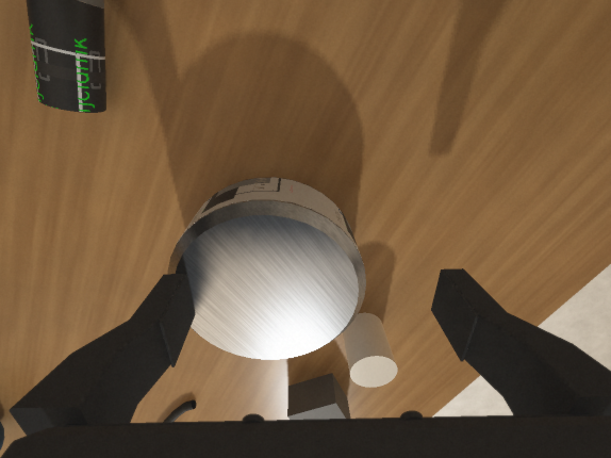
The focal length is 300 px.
From where the picture was taken, the block at x=317, y=399 is about 0.193 m away.
Measured from the camera, the battery at x=67, y=35 is 0.092 m away.
From where the picture was taken, the cap at x=368, y=352 is about 0.156 m away.
As far as I can tell, the can at x=270, y=268 is 0.120 m from the camera.
